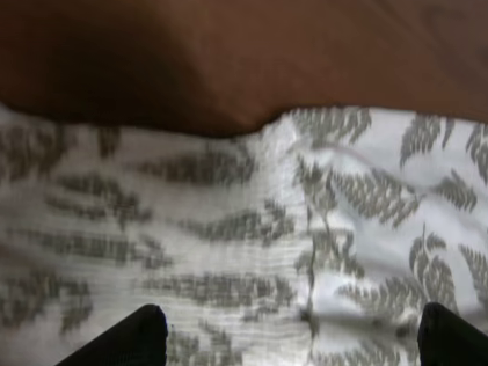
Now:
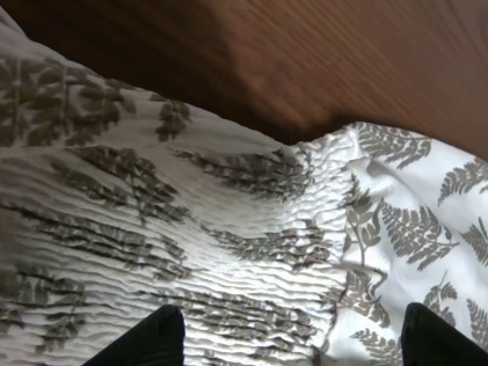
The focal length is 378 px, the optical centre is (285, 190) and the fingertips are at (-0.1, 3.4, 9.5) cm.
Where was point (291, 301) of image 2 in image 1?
[268, 270]
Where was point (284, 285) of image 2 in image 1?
[259, 257]
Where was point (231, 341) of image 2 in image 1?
[220, 308]
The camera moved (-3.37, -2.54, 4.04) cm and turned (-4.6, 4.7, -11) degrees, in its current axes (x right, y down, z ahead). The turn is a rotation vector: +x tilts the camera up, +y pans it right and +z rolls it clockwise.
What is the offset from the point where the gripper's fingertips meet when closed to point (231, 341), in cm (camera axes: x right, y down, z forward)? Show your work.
In image 1: (220, 308)
Lens distortion: small
Corrected for the turn = (220, 308) rotated by (4.6, -4.7, 11) degrees = (171, 260)
Shift in y = 260 − 341 = -81 px
Pixels from centre = 260 − 190 = 70 px
Depth = (focal length × move down − pixels from centre × move ahead) ÷ shift = (378 × (-2.54) − 70 × 4.04) ÷ (-81) = (-960.12 − 282.8) ÷ (-81) = -1242.92 ÷ (-81) = 15.3 cm
Right of the camera = (x − centre x) × depth ÷ focal length = (231 − 285) × 15.3 ÷ 378 = -2.2 cm
Down from the camera = (y − centre y) × depth ÷ focal length = (341 − 190) × 15.3 ÷ 378 = 6.1 cm
From the fingertips = (right, down, depth) − fingertips = (-2.2, 6.1, 15.3) − (-0.1, 3.4, 9.5) = (-2.1, 2.7, 5.8) cm
Is that point where the fingertips would close? no
